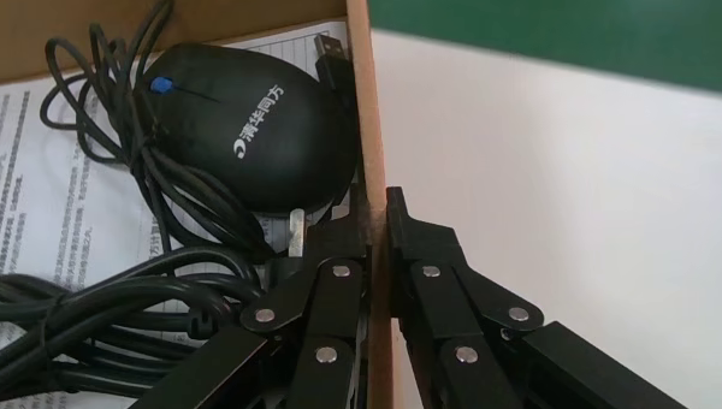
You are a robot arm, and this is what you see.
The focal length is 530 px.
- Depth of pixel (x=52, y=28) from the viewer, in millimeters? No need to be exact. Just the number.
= 234
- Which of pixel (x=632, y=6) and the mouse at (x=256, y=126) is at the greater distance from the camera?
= pixel (x=632, y=6)
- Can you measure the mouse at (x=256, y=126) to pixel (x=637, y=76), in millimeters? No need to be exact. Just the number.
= 225
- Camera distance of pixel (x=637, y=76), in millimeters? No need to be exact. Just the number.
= 294
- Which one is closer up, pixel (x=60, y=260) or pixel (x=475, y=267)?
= pixel (x=60, y=260)
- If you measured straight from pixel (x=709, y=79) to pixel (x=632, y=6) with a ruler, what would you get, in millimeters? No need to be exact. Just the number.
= 62
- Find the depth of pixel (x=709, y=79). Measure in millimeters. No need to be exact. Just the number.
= 285
